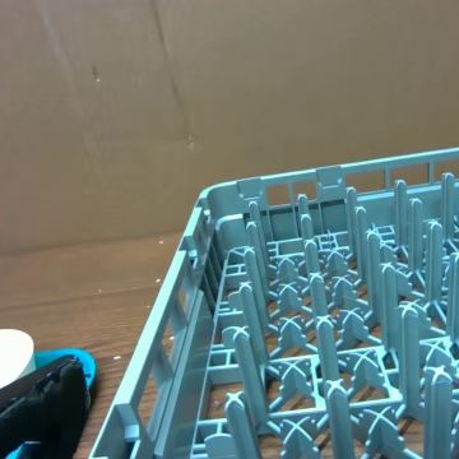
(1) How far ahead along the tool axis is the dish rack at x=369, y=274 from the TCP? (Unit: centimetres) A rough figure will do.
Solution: The dish rack at x=369, y=274: 25 centimetres.
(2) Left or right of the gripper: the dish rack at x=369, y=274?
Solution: Looks like right.
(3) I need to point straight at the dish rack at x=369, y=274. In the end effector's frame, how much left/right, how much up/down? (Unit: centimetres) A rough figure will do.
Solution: It's 8 centimetres right and 12 centimetres down.
